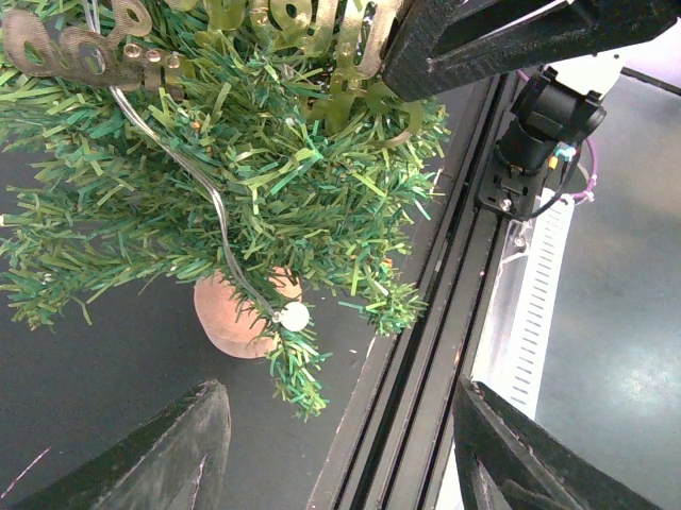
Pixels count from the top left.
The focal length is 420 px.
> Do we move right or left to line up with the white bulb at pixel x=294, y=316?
left
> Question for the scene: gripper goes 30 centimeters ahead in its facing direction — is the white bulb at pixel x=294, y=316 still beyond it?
nope
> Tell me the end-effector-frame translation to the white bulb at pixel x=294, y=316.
left 2.7 centimeters, down 5.2 centimeters, forward 11.3 centimeters
